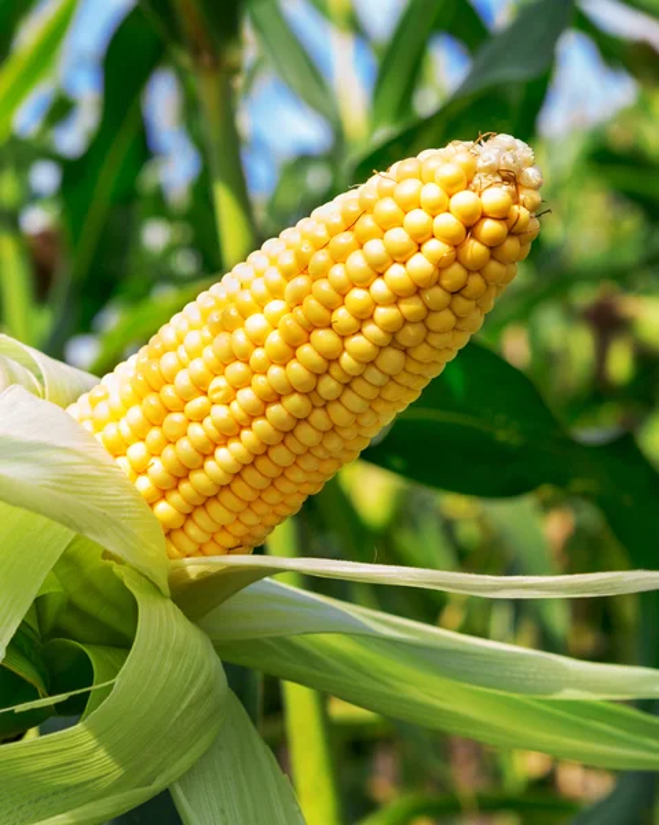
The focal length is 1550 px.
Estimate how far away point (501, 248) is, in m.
0.411
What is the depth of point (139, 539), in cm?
42.7
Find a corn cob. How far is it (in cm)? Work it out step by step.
Position in the image: (317, 345)
Edges: (143, 494), (531, 156)
Span in pixels = √((531 - 143)² + (494 - 156)²) = 515 px
Physical span ≈ 14.5 cm
Depth = focal length × physical span / span in pixels = 1550 × 14.5 / 515 = 43.6 cm
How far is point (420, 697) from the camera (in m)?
0.485
